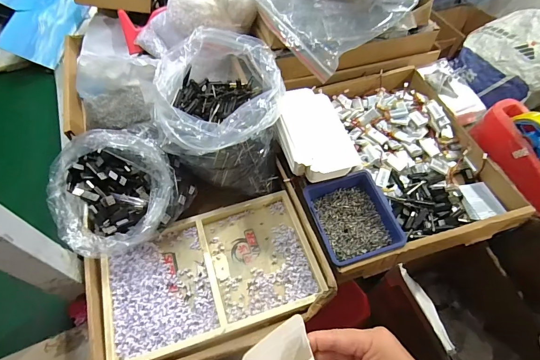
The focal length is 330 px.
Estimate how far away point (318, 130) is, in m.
0.522
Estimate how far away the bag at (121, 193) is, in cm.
51.7
